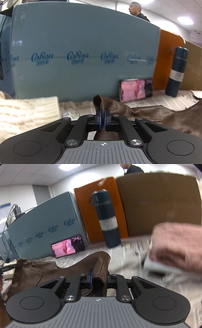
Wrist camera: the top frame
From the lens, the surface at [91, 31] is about 0.249 m away.
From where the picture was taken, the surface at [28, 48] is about 0.202 m away.
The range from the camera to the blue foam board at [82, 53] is 0.260 m.
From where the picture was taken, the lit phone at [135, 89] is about 0.356 m away.
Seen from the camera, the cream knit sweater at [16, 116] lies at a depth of 0.142 m.
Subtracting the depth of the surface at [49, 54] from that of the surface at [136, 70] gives 0.122 m.
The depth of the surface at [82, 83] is 0.288 m.
